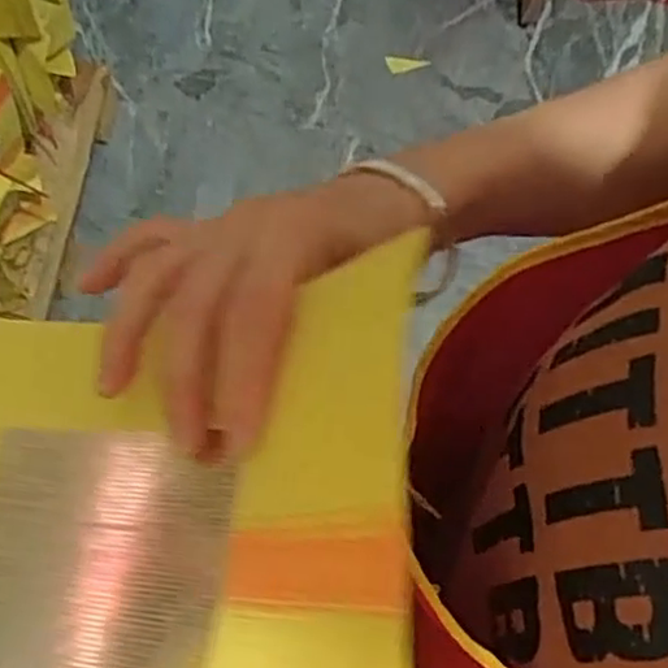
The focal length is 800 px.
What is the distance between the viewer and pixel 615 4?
193.1 centimetres

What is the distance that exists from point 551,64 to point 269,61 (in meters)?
0.598

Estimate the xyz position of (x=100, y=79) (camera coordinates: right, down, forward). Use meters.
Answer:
(-0.445, -0.475, 1.531)

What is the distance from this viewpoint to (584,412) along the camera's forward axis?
0.197 m

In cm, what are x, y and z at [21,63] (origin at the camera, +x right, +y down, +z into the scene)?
(-46.4, -39.6, 118.6)

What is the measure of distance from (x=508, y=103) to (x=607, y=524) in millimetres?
1724

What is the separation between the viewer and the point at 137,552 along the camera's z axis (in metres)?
0.247

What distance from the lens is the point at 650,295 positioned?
202 millimetres

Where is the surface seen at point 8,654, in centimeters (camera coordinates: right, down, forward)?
(-10.8, 10.6, 24.8)

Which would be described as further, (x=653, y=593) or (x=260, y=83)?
(x=260, y=83)

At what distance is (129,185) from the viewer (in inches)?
60.71

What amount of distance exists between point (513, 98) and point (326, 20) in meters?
0.430

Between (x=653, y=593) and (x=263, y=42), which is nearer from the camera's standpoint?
(x=653, y=593)

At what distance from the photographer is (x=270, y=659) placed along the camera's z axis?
19.8 centimetres

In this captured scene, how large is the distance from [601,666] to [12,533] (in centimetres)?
19.4

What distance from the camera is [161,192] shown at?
5.161 feet

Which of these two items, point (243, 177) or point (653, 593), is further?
point (243, 177)

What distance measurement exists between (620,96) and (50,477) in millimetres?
271

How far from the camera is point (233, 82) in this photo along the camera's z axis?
168.4 centimetres

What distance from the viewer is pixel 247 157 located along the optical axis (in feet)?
5.306

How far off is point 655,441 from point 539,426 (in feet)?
0.109
